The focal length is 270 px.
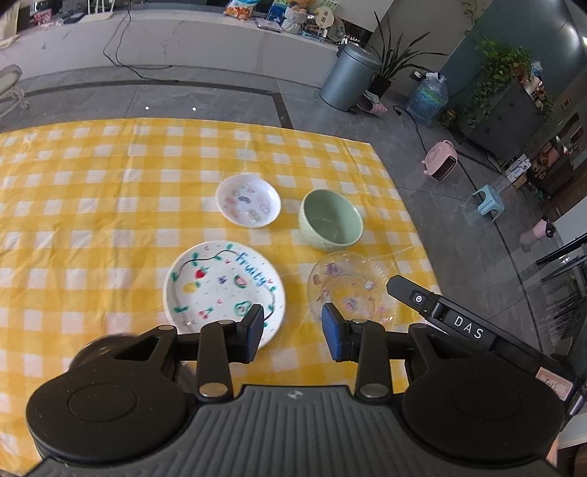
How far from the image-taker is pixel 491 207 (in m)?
1.567

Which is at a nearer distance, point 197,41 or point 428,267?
point 428,267

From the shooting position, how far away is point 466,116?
2062mm

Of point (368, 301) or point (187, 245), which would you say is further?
point (368, 301)

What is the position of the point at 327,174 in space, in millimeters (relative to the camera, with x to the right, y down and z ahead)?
(63, -135, 508)

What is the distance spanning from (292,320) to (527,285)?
2157 mm

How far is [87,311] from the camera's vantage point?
24.4cm

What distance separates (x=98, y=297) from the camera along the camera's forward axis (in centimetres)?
25.8

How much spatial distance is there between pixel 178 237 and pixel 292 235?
16.4cm

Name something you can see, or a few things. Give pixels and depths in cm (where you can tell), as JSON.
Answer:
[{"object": "clear glass plate", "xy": [349, 286]}, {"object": "small white patterned dish", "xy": [248, 200], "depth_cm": 40.5}, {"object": "green bowl", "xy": [330, 220], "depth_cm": 42.7}, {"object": "yellow checked tablecloth", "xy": [92, 206], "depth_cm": 30.5}]

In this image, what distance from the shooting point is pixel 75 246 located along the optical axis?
0.271 meters

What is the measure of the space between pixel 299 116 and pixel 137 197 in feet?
3.915

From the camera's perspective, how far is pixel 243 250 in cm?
35.1

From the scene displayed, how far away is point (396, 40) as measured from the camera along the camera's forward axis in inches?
58.02

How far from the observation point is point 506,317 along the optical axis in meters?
1.210

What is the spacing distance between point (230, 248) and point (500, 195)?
282.4cm

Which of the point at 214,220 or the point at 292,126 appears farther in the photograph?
the point at 292,126

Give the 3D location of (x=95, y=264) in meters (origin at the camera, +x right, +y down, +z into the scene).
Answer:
(-0.246, 0.024, 0.273)
